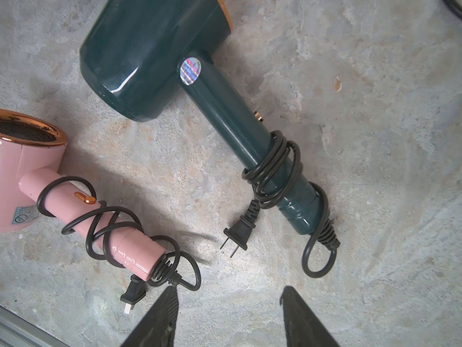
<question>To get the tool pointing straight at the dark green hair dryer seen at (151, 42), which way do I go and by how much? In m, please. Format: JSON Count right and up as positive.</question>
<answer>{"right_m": -0.056, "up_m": 0.110}</answer>
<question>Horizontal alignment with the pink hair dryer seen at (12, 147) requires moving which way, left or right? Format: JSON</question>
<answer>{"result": "left"}</answer>
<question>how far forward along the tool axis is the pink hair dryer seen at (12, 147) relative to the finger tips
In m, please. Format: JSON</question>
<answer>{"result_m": 0.118}</answer>
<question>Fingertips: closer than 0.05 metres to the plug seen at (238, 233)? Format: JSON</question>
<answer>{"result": false}</answer>
